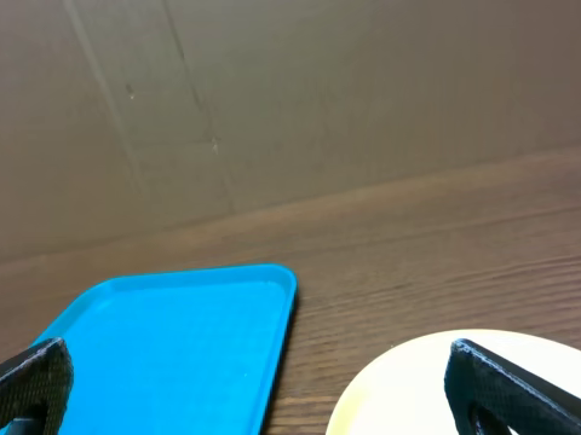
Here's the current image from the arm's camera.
depth from camera for the spot at pixel (72, 131)
60.7cm
Can you see the plate? Yes or no?
yes
Find a cardboard wall. Give the pixel, then the depth in cm. (Use 'N/A' if it's out of view.)
(235, 110), 57.6cm
Estimate how far from the lens the spot at pixel (253, 114) is.
57.7cm
